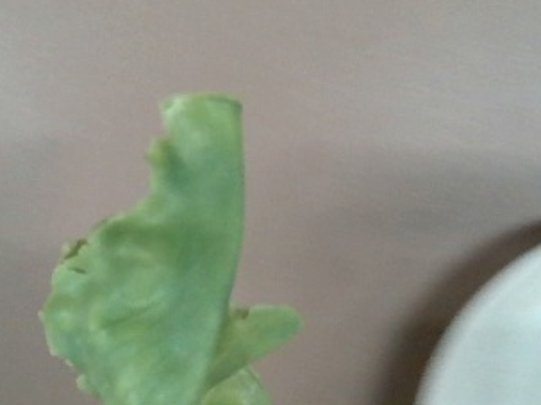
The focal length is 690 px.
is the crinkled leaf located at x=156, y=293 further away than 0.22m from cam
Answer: no
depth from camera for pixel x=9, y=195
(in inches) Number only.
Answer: 11.4
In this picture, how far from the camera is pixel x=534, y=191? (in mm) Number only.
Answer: 311
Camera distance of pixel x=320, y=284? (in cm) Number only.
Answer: 30.6
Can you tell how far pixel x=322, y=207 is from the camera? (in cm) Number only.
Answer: 30.3
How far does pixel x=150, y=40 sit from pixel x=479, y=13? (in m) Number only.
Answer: 0.140
